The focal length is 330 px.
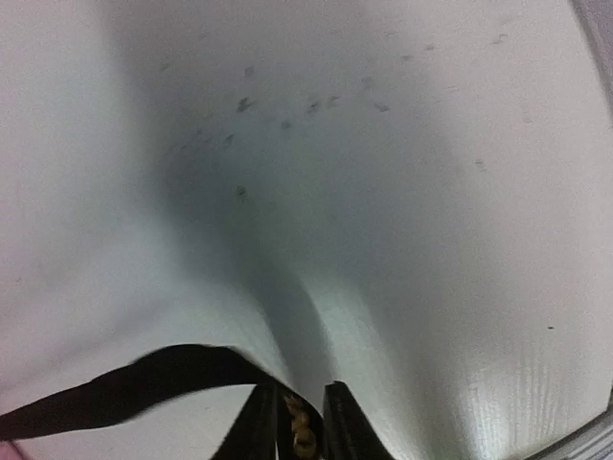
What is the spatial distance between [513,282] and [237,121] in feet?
0.460

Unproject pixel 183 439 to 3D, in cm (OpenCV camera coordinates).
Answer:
(-7.5, 13.5, 17.6)

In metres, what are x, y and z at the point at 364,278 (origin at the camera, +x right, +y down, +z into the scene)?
(0.027, 0.020, 0.134)

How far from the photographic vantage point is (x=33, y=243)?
5.53 inches

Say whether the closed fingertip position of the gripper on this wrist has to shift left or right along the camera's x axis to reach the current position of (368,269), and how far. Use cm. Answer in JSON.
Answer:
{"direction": "right", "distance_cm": 2.6}

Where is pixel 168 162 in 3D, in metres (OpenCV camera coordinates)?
(-0.053, -0.027, 0.124)

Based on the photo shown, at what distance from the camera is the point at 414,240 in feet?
0.418

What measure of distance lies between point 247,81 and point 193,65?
23mm

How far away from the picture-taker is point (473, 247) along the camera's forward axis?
0.416ft

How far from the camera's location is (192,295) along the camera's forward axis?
14.1 centimetres

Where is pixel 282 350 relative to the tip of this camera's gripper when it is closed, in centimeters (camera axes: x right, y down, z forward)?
(-1.0, 0.5, 5.4)

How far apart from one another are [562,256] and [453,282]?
63mm

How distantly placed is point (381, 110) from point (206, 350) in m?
0.133

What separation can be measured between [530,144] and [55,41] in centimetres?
21.8

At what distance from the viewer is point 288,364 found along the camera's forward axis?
0.492 ft

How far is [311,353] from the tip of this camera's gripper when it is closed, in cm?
5.4

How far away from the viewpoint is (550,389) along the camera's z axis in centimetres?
15.2

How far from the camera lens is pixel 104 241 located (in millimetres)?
136

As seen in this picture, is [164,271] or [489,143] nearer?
[489,143]

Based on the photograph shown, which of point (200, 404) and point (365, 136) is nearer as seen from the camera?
point (365, 136)

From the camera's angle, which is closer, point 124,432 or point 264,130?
point 264,130

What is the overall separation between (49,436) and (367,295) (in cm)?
31.2

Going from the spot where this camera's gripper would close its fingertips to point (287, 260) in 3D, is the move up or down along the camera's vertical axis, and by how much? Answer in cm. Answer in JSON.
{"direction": "up", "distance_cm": 3.9}

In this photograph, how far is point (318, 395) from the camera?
155 mm

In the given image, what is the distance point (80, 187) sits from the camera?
129mm
